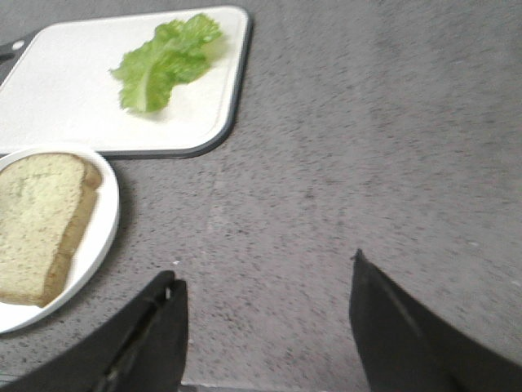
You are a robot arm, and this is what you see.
Which way the lettuce moves to reach the plate located at (15, 316), left or right in the image: left.
In the image, the sideways direction away from the bread for the gripper is right.
The way the bread must go, vertically in the frame, to land at the plate located at (15, 316) is down.
In image terms, the vertical direction the plate located at (15, 316) must move to reach the lettuce is up.
